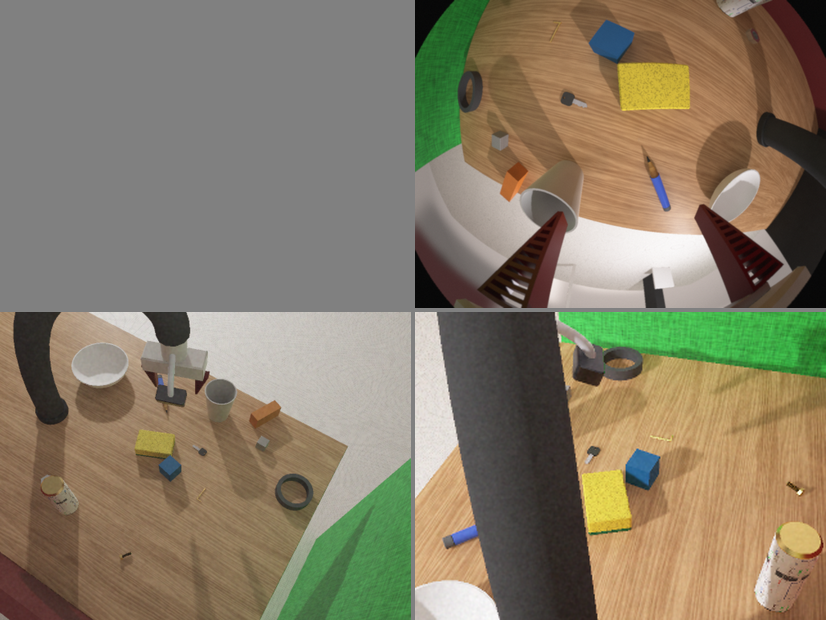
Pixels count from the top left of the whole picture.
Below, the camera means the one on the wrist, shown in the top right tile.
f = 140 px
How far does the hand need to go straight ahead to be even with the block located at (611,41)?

11.2 cm

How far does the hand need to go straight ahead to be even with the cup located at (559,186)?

7.1 cm

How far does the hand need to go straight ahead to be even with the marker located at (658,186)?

14.0 cm

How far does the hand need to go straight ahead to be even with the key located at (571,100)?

15.4 cm

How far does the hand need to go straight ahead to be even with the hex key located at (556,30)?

15.2 cm

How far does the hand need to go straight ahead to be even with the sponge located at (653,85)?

12.2 cm

